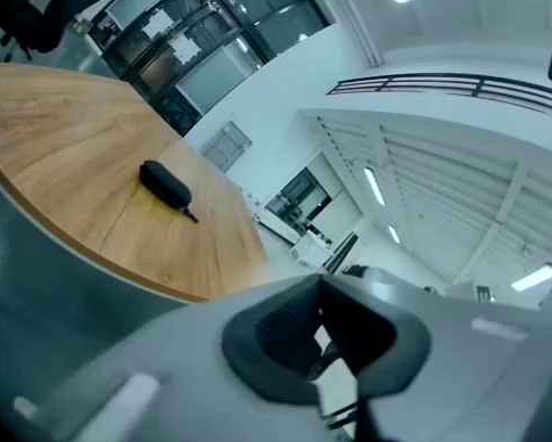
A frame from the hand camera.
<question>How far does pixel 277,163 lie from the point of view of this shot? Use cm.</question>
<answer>348.6 centimeters</answer>
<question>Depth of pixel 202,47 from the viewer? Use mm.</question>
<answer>2150 millimeters</answer>
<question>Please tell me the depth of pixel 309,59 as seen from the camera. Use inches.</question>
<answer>95.1 inches</answer>
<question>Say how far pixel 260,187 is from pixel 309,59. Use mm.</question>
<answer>2858 millimeters</answer>
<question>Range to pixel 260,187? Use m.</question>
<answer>3.669 meters</answer>
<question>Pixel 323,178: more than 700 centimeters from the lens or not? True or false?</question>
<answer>false</answer>
